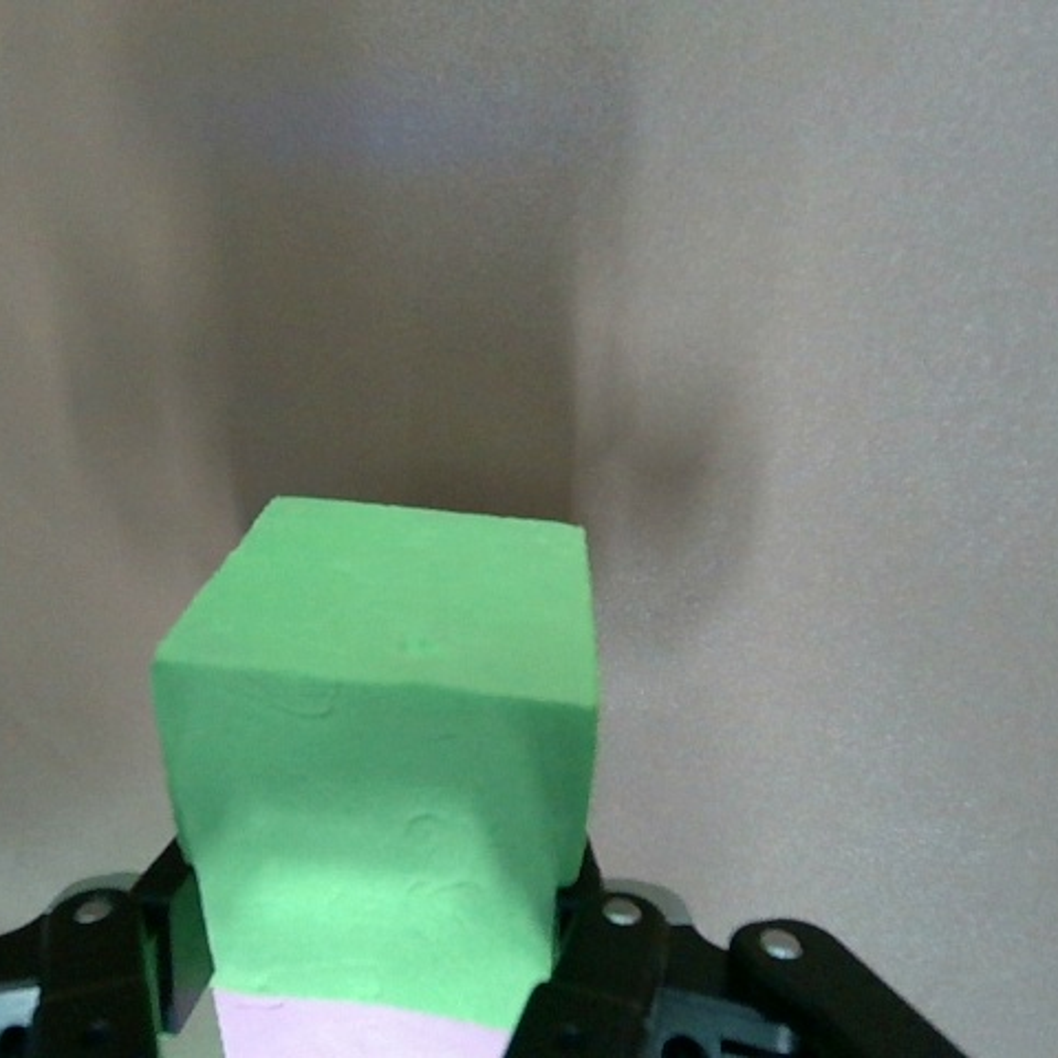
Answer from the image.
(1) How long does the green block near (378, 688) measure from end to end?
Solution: 83 millimeters end to end.
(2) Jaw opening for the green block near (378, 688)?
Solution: Probably around 59 millimeters.
